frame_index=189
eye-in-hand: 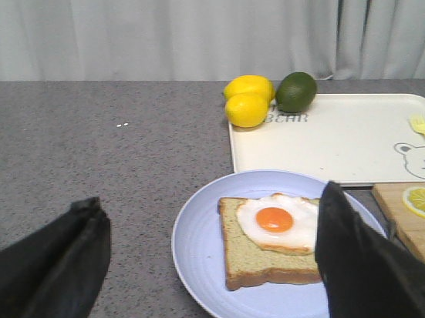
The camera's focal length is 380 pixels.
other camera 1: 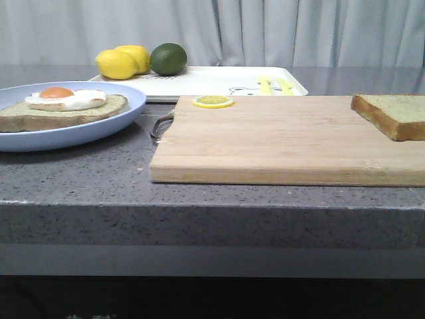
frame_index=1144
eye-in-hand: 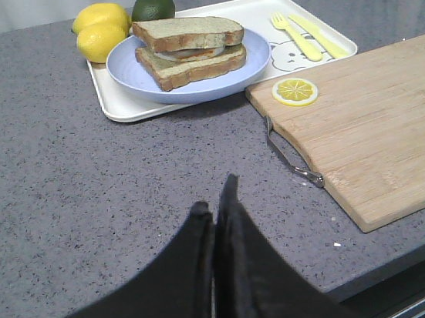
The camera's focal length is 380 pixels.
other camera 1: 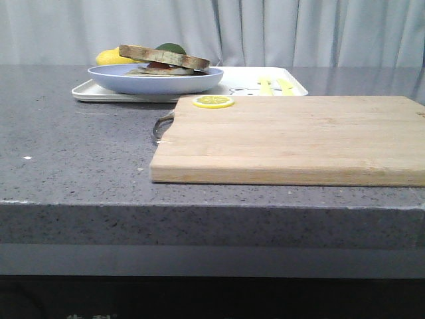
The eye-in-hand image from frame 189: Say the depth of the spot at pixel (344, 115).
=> 66.7 cm
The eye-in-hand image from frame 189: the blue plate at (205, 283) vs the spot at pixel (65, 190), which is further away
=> The spot at pixel (65, 190)
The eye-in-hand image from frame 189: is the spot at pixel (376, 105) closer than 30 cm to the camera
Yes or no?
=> No
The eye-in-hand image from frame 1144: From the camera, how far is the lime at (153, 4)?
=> 58.9 cm
